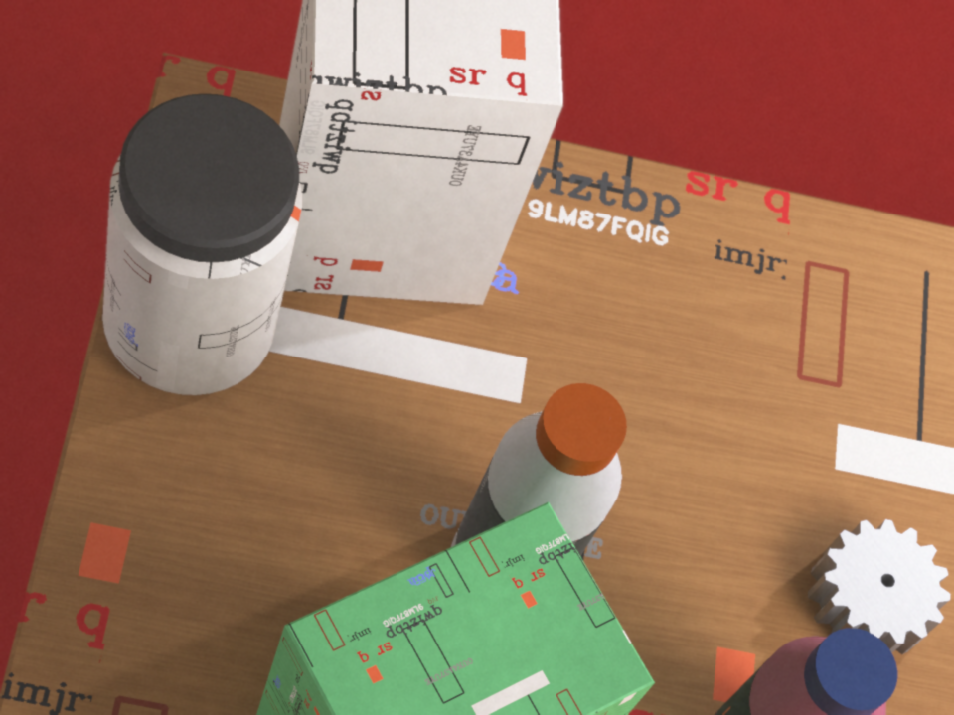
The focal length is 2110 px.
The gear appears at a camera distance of 862 mm.
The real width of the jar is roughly 70 mm.
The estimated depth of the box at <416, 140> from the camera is 790 mm.
